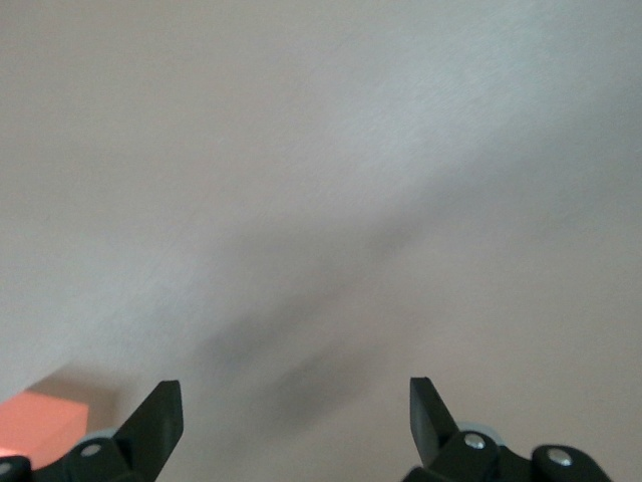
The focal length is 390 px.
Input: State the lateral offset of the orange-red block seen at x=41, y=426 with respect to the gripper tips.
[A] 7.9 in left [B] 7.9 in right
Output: A
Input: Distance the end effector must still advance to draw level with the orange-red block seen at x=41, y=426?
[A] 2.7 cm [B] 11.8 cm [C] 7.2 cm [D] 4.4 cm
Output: B
